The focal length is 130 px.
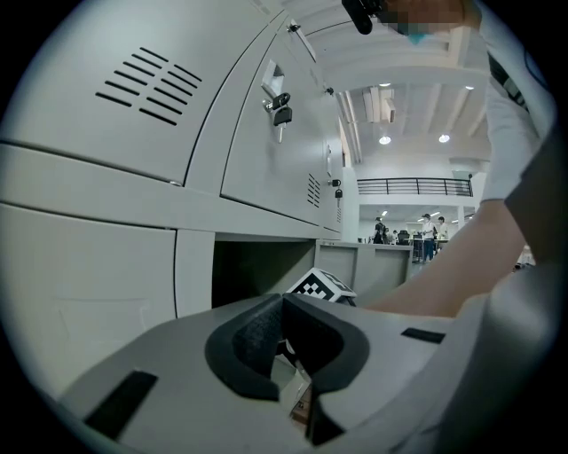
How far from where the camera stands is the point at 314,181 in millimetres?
281

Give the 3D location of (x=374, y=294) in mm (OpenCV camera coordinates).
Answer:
(226, 174, 276)

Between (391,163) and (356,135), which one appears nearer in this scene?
(356,135)

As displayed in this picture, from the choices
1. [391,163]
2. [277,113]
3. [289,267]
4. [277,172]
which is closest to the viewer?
[277,113]

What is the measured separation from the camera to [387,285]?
0.895 ft

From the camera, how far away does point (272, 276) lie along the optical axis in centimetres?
38.5

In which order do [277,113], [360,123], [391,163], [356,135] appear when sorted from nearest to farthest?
[277,113]
[360,123]
[356,135]
[391,163]

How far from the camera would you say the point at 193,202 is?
0.087 metres

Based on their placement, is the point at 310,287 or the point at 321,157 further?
the point at 321,157

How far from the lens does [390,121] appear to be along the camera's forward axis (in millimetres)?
3130

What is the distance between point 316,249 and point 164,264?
279mm

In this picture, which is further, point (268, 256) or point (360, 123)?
point (360, 123)

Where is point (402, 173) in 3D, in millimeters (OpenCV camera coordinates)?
(5210, -2295, 4510)

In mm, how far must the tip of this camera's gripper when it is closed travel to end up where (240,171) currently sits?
117

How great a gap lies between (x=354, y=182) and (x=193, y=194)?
755 millimetres

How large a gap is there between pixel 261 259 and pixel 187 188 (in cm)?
35.8

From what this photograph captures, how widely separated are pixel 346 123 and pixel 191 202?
5706mm

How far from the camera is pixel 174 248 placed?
76mm

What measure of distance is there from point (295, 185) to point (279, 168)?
47 millimetres

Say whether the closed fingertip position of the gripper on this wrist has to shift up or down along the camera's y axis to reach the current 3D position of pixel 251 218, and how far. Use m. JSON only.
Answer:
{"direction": "up", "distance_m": 0.061}

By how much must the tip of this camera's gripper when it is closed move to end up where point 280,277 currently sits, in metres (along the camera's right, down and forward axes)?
(-0.018, 0.096, 0.261)

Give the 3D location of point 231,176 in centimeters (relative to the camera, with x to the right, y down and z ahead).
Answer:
(-4.7, -4.4, 11.3)

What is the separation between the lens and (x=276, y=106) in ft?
0.437

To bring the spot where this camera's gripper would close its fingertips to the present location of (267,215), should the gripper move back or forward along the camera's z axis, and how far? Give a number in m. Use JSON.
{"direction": "forward", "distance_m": 0.047}

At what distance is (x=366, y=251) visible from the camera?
281 mm

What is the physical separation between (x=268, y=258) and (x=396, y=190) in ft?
22.566

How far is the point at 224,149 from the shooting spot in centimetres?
10.4
